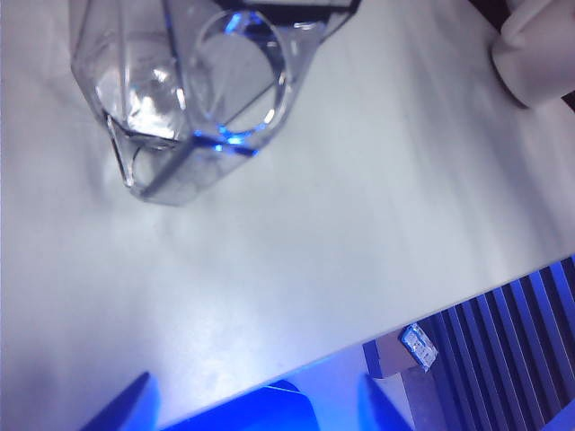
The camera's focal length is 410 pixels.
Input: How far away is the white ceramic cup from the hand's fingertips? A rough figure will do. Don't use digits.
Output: Thirty-three centimetres.
